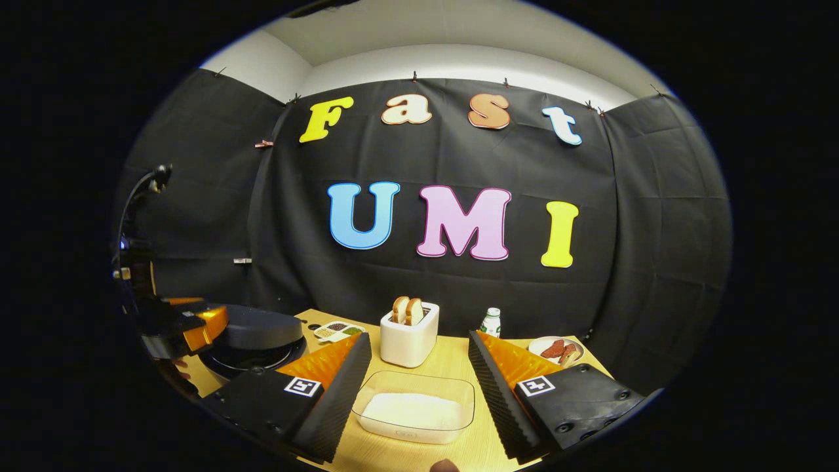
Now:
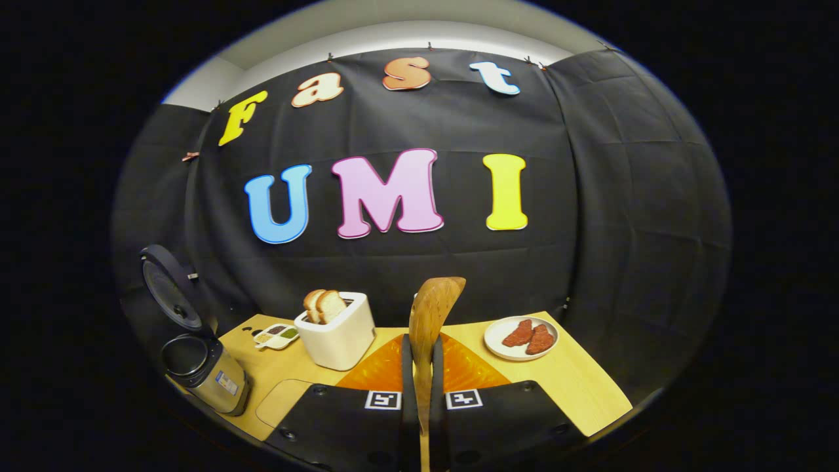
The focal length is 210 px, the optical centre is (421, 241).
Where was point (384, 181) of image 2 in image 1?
[465, 212]
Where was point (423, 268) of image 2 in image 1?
[483, 290]
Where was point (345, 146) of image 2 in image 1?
[433, 173]
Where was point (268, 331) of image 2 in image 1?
[328, 327]
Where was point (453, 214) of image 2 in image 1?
[516, 248]
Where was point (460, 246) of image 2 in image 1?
[517, 276]
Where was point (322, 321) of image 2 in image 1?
[408, 323]
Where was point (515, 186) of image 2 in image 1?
[568, 231]
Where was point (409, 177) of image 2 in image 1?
[487, 212]
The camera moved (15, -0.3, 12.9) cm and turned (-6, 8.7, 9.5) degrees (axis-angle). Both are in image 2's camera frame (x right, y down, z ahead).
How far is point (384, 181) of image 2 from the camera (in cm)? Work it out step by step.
Match in image 1: (465, 212)
Lens distortion: too large to triangulate
Estimated depth ≈ 69.6 cm
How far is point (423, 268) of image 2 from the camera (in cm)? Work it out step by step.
Match in image 1: (483, 290)
Lens distortion: too large to triangulate
Estimated depth ≈ 73.8 cm
